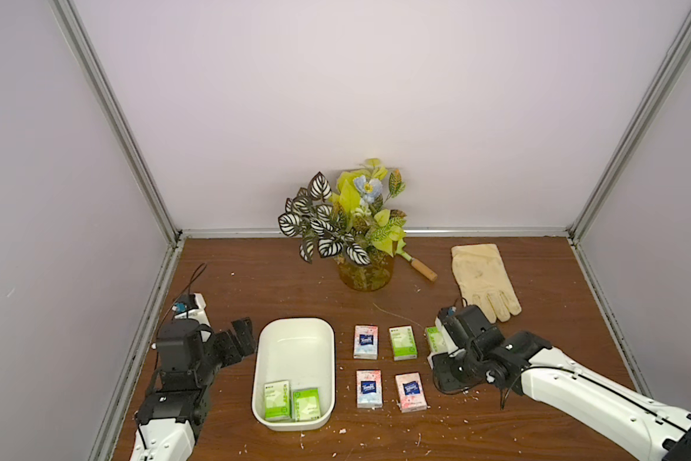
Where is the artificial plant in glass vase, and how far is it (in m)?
(352, 221), 0.945 m
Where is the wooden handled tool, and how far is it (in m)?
(424, 271), 1.129 m
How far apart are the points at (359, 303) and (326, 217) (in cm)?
27.9
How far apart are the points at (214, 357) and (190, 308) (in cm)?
9.1
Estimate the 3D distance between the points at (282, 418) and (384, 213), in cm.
48.1
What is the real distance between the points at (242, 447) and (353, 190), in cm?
59.2
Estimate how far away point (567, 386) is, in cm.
52.6
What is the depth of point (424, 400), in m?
0.891
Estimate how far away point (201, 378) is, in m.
0.659
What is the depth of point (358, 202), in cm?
98.6
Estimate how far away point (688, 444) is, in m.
0.456
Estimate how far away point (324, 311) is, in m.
1.087
